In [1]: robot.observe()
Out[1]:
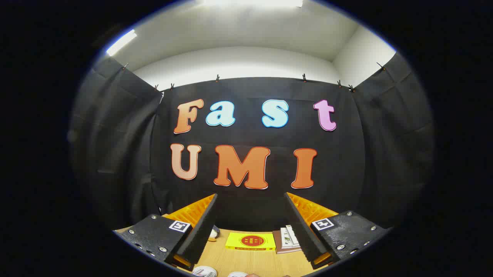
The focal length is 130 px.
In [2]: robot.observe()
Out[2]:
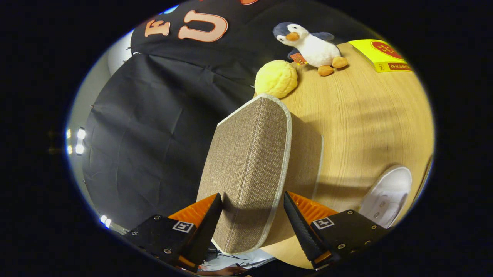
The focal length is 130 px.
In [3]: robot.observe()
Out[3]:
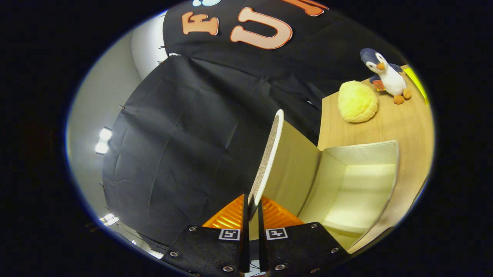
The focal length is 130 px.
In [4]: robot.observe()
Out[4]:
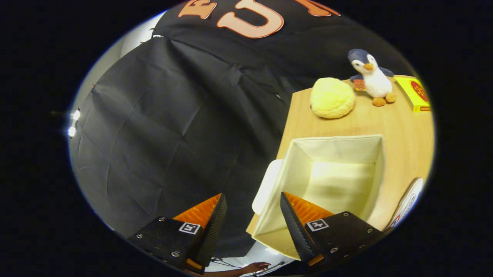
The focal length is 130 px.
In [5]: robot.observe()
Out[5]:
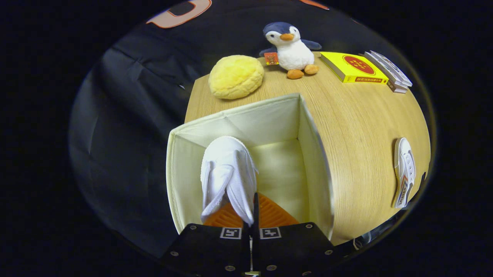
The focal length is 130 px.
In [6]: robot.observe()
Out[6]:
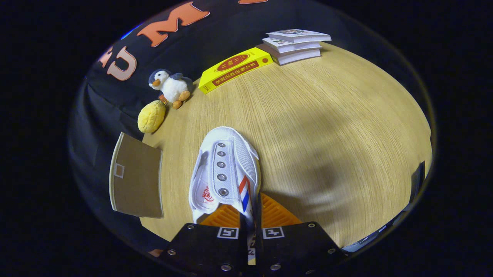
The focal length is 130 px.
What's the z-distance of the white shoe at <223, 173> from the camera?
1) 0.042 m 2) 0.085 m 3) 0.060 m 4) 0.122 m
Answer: 4)
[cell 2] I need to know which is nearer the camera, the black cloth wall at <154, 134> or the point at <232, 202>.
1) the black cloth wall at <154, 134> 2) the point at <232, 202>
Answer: 2)
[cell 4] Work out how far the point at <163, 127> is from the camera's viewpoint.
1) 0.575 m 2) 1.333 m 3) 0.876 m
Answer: 1)
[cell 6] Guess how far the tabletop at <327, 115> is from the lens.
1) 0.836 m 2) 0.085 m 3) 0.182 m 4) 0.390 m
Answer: 3)
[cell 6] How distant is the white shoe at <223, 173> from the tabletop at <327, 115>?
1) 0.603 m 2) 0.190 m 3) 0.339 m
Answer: 2)
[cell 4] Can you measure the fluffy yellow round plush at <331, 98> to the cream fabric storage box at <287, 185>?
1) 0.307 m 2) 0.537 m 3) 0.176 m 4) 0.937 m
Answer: 1)
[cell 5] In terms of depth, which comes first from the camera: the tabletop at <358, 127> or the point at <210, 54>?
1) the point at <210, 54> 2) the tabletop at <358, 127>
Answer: 2)
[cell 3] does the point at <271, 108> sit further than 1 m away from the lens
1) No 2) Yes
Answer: 1)
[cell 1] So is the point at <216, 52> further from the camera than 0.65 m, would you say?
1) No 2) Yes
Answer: 2)
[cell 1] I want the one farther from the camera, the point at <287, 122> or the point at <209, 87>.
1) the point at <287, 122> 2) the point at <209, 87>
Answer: 2)
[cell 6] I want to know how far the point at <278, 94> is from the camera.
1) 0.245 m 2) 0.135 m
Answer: 1)
